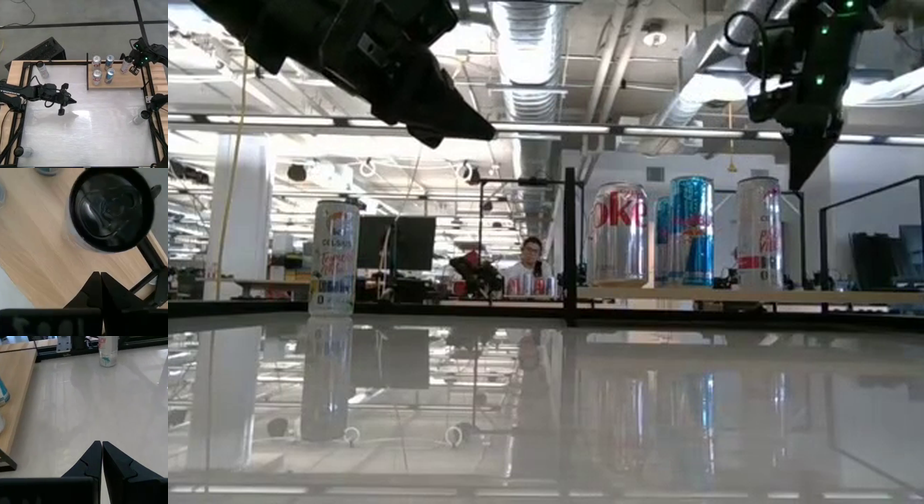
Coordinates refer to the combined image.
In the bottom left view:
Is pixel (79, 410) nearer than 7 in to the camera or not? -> No
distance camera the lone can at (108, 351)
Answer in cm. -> Approximately 43.4 cm
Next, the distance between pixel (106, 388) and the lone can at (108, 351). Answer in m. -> Approximately 0.116 m
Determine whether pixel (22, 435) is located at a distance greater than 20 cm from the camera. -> Yes
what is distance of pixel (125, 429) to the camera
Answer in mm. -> Approximately 320 mm
